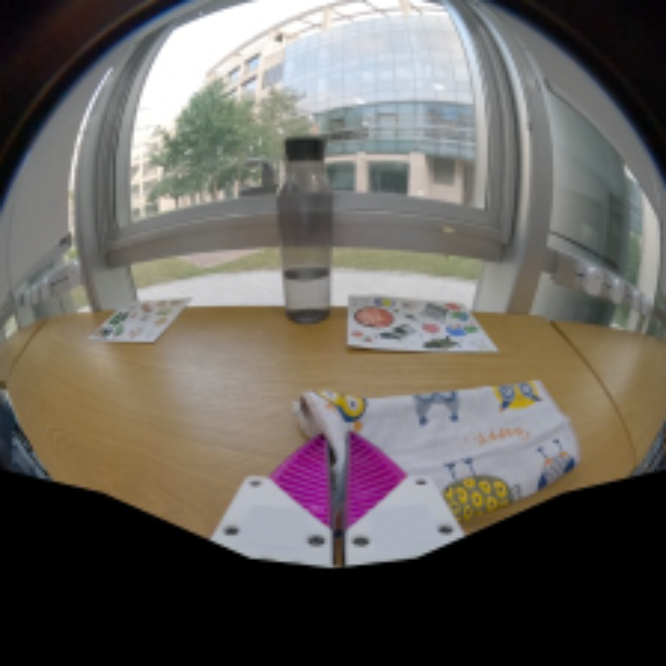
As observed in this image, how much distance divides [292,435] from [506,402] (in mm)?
212

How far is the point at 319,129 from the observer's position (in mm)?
362

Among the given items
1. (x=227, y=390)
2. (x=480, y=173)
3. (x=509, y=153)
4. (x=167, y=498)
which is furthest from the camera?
(x=480, y=173)

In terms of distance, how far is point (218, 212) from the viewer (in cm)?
41.9

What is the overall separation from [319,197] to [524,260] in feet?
1.200

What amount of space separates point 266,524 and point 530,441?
0.225m

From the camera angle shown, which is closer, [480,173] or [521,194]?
[521,194]

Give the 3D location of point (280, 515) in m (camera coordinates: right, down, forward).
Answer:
(-0.018, 0.064, 0.072)

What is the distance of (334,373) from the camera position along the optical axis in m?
0.281

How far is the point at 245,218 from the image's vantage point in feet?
1.323

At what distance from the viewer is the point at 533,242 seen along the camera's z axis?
336mm

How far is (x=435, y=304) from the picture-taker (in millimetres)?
421

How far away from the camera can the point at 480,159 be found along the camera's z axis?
35.1cm

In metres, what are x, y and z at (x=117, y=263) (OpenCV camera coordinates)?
(-0.531, -0.170, 0.449)

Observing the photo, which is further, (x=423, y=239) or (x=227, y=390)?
(x=423, y=239)

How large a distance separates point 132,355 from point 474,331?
0.511m

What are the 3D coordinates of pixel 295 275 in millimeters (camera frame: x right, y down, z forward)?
(-49, -75, 334)

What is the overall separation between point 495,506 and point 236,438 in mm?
221

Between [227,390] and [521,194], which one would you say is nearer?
[227,390]

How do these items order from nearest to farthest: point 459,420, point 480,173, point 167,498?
point 167,498
point 459,420
point 480,173

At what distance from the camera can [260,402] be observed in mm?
242

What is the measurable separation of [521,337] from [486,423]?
0.232 metres

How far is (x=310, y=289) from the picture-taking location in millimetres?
344
